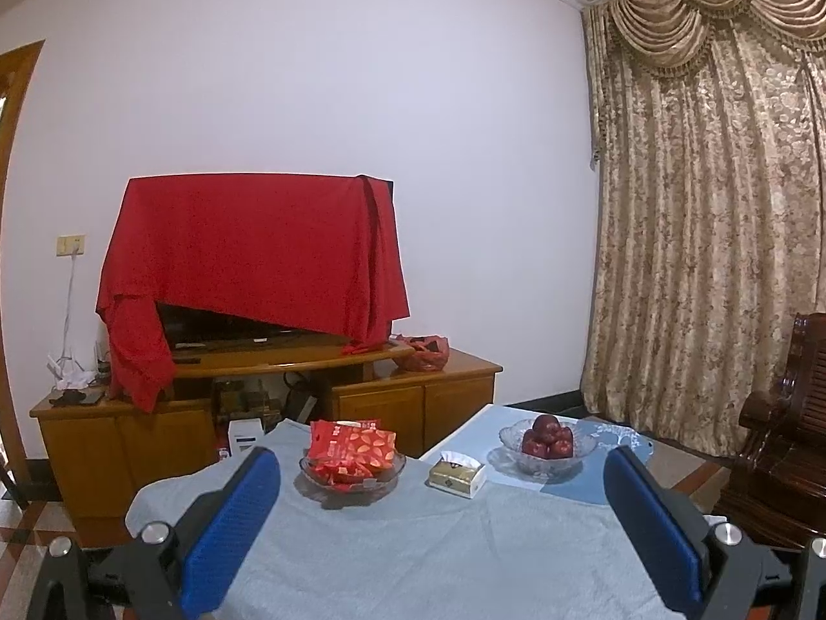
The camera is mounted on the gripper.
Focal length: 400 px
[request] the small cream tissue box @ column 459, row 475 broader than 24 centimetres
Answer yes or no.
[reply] no
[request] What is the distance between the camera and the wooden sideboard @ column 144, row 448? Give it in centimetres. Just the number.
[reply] 115.0
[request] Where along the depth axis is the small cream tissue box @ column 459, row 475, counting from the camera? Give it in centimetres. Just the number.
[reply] 91.6
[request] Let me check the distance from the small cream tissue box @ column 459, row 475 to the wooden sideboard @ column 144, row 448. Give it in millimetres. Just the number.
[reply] 1206
